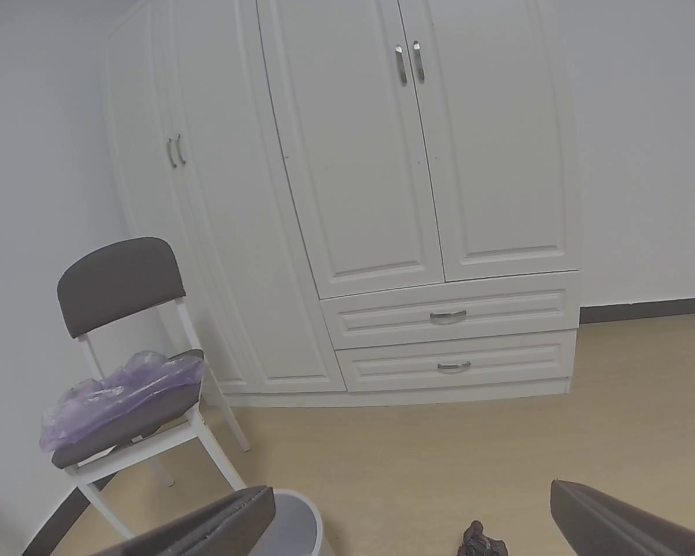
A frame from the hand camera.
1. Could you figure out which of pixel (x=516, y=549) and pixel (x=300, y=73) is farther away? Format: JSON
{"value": "pixel (x=300, y=73)"}
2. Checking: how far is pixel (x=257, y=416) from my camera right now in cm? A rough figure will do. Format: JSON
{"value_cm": 119}
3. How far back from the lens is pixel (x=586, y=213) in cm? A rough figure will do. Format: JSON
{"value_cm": 107}
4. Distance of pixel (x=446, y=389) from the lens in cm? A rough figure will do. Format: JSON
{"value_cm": 94}
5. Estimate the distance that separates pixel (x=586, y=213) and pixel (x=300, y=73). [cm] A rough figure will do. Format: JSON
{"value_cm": 123}
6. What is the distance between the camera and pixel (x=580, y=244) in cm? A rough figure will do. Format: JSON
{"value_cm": 67}
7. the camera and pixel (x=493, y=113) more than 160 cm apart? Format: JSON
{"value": false}
